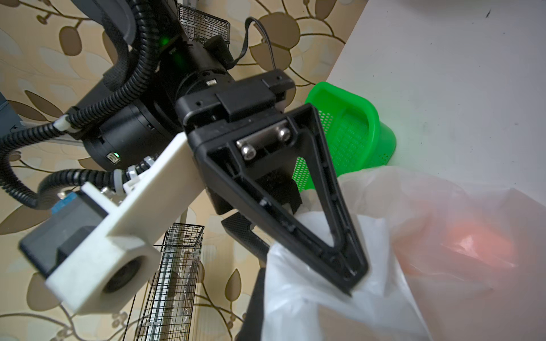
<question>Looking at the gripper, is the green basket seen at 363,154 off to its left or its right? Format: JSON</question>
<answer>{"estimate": "right"}</answer>
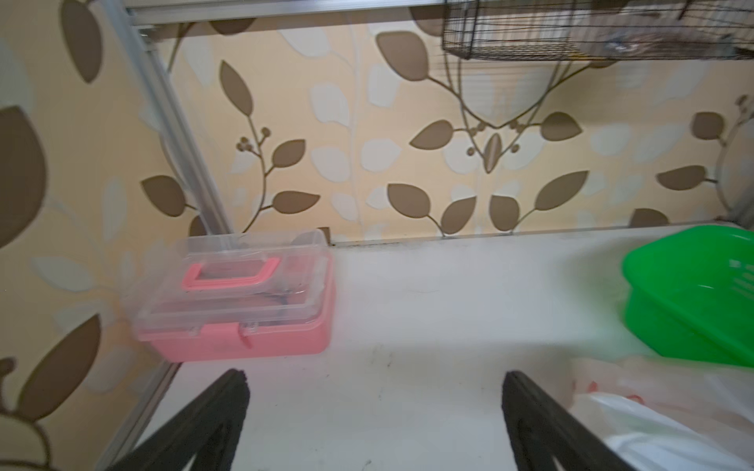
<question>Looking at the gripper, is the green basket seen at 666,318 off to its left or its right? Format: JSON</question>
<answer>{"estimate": "right"}</answer>
